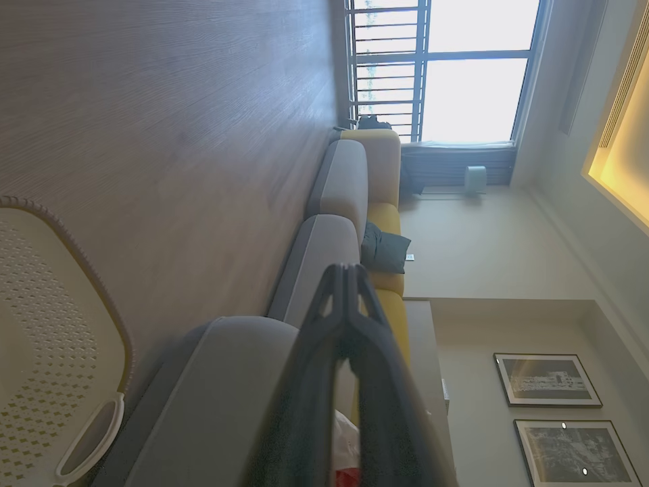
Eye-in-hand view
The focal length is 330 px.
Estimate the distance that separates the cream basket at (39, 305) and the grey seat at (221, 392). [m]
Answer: 0.32 m
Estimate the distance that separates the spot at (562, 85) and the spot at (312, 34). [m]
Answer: 2.38 m
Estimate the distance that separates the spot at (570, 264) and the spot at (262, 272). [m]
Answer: 2.49 m
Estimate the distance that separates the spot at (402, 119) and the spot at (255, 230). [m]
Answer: 2.76 m
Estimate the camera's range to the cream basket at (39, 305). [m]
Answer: 0.45 m
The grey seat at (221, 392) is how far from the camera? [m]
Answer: 0.63 m
